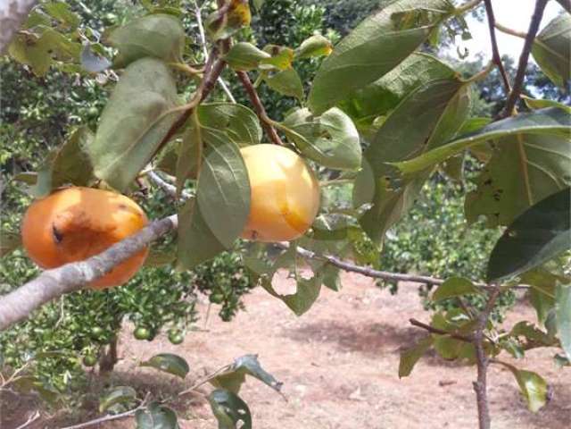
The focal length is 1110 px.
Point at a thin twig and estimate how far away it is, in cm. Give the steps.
Pixel: (374, 272)
Edges: (276, 245), (525, 288)
Size in the image = sqrt((525 - 276)^2 + (288 - 245)^2) = 253 px
Actual size: about 20.5 cm
Depth = focal length * actual size / size in the image = 1110 * 20.5 / 253 = 89.9 cm
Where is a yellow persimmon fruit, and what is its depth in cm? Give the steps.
Pixel: (83, 230)
Edges: (22, 224), (147, 248)
Size in the image = sqrt((147 - 22)^2 + (248 - 224)^2) = 127 px
Actual size: about 7.3 cm
Depth = focal length * actual size / size in the image = 1110 * 7.3 / 127 = 63.8 cm
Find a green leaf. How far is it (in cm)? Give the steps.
Pixel: (407, 143)
Edges: (362, 227), (453, 79)
Size in the image = sqrt((453 - 362)^2 + (227 - 79)^2) = 174 px
Actual size: about 10.2 cm
Depth = focal length * actual size / size in the image = 1110 * 10.2 / 174 = 65.1 cm
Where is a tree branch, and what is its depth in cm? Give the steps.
Pixel: (259, 107)
Edges: (240, 71), (281, 145)
Size in the image = sqrt((281 - 240)^2 + (145 - 71)^2) = 85 px
Actual size: about 5.0 cm
Depth = focal length * actual size / size in the image = 1110 * 5.0 / 85 = 65.3 cm
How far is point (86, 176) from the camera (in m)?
0.679
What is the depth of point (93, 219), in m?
0.633
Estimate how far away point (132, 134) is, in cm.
57.1
